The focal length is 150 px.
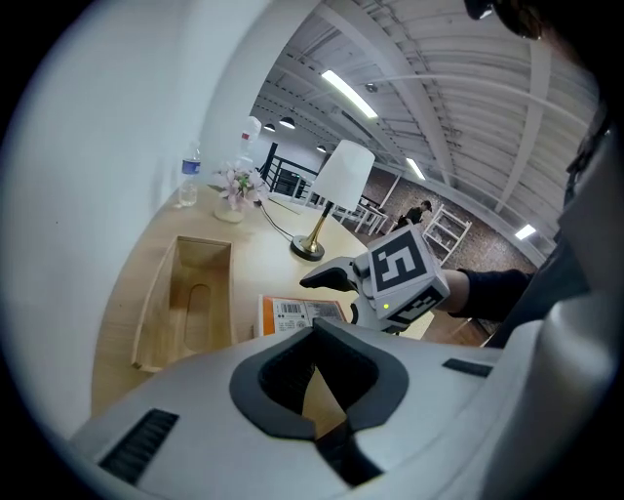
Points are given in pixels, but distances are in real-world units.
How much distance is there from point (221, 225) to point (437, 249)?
5.151 metres

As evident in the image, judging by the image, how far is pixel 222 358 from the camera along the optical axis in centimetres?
5.5

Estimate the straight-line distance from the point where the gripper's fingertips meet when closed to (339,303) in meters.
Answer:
0.285

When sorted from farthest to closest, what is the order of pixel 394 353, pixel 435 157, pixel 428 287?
1. pixel 435 157
2. pixel 428 287
3. pixel 394 353

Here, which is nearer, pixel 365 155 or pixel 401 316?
pixel 401 316

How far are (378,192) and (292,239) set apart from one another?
565.0cm

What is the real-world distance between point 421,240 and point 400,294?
5.2cm

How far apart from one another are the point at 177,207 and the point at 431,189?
5.745m

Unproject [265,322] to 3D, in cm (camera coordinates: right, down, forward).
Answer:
(-6.3, 9.7, 17.9)

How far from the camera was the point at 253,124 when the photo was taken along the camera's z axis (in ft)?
3.911

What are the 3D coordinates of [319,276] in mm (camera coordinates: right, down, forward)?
(10, 45, 237)

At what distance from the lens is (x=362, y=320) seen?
0.150 m

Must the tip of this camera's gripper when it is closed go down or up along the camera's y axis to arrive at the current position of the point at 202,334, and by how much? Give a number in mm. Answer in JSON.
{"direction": "down", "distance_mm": 82}

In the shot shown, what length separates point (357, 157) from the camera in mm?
341

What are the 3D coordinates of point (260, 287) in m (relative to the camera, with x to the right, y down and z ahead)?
(-0.117, 0.085, 0.312)

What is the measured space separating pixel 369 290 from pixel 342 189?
0.299 meters

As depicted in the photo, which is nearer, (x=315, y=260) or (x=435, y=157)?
(x=315, y=260)

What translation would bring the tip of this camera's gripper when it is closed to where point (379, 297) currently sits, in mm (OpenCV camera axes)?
(52, -10, 13)

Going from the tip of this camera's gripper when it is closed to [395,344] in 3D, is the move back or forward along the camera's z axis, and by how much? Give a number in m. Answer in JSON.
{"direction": "back", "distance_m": 0.046}

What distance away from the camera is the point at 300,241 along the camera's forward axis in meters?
0.524

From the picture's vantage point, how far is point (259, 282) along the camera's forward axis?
1.059 ft

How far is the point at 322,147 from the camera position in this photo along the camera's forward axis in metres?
4.775

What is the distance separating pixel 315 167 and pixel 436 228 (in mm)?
4681

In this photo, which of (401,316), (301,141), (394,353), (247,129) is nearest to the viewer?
(394,353)

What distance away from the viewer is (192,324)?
0.185m

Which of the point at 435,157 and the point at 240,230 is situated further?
the point at 435,157

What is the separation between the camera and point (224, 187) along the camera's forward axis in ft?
1.227
